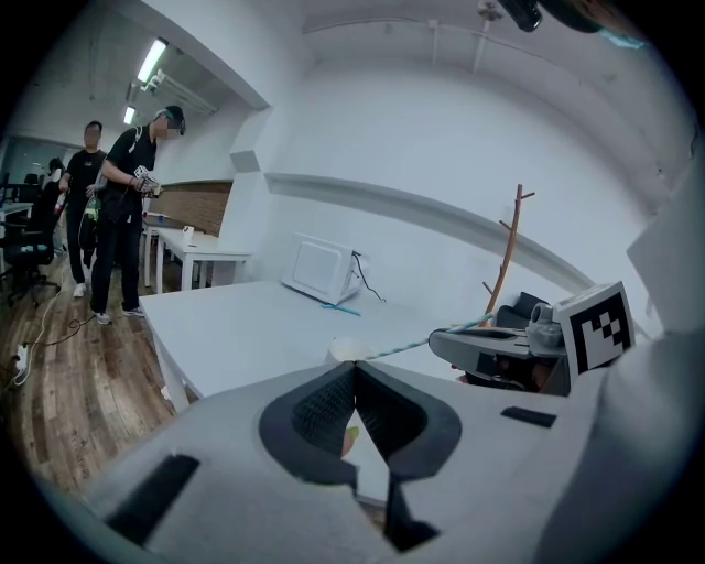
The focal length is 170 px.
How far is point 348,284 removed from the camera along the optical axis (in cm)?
74.5

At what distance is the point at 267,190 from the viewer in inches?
53.47

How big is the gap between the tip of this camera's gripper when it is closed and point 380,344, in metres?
0.421

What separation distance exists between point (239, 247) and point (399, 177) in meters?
1.443

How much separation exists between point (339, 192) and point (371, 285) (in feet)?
2.569

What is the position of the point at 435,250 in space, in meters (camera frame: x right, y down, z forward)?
(0.572, -0.212, 1.074)

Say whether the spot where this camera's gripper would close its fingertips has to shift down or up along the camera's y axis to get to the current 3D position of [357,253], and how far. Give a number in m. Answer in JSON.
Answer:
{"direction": "up", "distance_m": 0.161}

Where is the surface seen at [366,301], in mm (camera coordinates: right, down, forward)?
(75, 115, 937)

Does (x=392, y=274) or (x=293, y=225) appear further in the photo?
(x=293, y=225)

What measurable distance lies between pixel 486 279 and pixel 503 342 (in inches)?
46.75

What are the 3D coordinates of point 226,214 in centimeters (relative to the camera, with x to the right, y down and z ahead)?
(-127.9, -67.7, 137.6)

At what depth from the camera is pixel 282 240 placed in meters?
1.399

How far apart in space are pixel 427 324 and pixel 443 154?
3.652 ft

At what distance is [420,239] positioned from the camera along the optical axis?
3.602ft

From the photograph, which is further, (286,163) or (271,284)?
(286,163)

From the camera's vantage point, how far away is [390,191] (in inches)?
40.70

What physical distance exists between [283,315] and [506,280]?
1.389m

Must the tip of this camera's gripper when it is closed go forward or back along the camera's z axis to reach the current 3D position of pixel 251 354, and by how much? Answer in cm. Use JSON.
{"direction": "forward", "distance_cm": 17.4}

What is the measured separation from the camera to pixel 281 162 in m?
1.195

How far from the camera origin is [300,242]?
675 mm

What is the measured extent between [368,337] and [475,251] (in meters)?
1.011

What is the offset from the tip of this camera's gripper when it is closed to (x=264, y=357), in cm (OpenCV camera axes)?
(-18.3, 9.8, 18.1)

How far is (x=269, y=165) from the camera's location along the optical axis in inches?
48.48

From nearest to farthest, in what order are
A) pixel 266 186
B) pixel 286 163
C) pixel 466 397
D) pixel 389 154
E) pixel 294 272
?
pixel 466 397 < pixel 294 272 < pixel 389 154 < pixel 286 163 < pixel 266 186

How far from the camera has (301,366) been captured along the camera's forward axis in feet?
0.999

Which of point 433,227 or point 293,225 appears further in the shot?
point 293,225

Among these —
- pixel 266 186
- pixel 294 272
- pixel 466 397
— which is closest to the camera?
pixel 466 397
